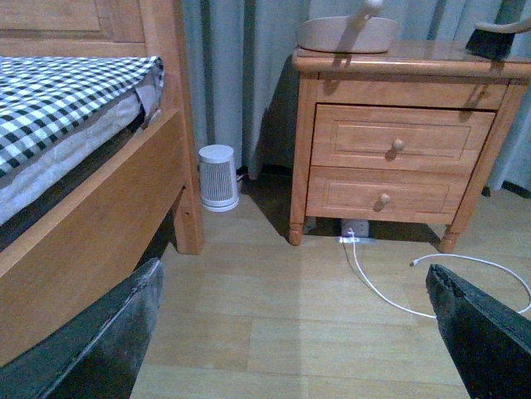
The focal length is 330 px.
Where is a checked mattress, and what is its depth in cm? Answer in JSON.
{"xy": [59, 100], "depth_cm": 36.9}
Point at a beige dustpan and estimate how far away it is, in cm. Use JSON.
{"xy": [348, 32], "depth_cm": 66.5}
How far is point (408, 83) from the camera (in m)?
0.701
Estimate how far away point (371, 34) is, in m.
0.669
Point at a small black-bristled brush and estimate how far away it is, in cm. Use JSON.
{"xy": [498, 37], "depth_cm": 66.6}
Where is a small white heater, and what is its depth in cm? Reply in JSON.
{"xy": [217, 177], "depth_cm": 105.3}
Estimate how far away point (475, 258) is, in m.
0.892
